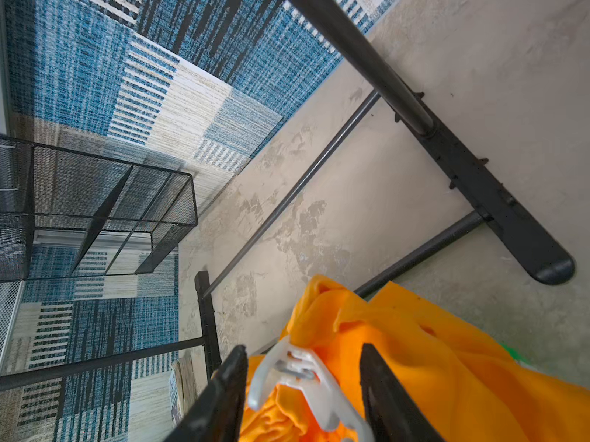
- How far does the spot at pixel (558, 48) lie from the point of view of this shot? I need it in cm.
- approx. 19.8 centimeters
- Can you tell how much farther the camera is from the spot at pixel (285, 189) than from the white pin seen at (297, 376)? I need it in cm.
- approx. 34.1 centimeters
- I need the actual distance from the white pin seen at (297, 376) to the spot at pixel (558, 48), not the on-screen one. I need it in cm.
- approx. 30.8 centimeters
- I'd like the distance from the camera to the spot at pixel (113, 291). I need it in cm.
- approx. 75.8 centimeters
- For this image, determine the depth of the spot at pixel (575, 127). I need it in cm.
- approx. 18.6 centimeters
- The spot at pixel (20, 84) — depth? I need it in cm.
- approx. 36.7 centimeters
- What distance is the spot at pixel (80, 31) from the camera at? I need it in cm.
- approx. 32.6 centimeters
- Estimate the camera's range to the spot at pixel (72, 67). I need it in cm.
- approx. 36.2 centimeters
